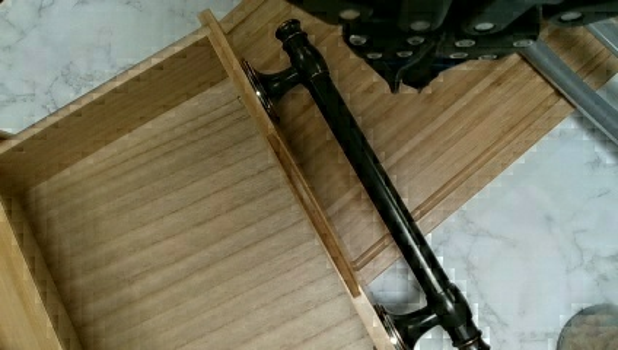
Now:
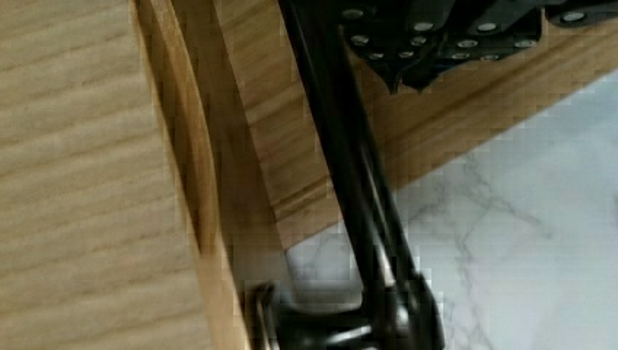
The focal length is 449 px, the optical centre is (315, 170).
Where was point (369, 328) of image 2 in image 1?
[435, 315]
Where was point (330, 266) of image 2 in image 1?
[392, 288]
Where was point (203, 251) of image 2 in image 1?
[354, 295]
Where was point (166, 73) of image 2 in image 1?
[313, 211]
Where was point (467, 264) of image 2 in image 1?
[472, 271]
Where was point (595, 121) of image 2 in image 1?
[525, 176]
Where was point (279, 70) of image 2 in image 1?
[341, 180]
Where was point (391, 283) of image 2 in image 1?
[440, 291]
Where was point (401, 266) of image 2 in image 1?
[441, 279]
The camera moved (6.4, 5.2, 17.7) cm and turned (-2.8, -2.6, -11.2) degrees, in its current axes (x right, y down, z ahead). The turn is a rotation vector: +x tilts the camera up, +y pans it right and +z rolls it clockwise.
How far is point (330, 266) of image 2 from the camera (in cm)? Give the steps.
In image 1: (392, 288)
Lens distortion: small
Without the rotation = (392, 288) rotated by (2.8, 2.6, 11.2) degrees = (390, 280)
Shift in x = 390 - 330 = 60 px
Pixels from centre = 390 - 315 = 75 px
Depth = (focal length · move right - pixels from centre · move ahead) / shift = (449 · 6.4 - 75 · 17.7) / 60 = (2873.6 - 1327.5) / 60 = 1546.1 / 60 = 25.8 cm
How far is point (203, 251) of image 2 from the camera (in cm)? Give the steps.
In image 1: (354, 295)
Lens distortion: small
Without the rotation = (354, 295) rotated by (2.8, 2.6, 11.2) degrees = (351, 279)
Shift in x = 351 - 203 = 148 px
Pixels from centre = 351 - 315 = 36 px
Depth = (focal length · move right - pixels from centre · move ahead) / shift = (449 · 6.4 - 36 · 17.7) / 148 = (2873.6 - 637.2) / 148 = 2236.4 / 148 = 15.1 cm
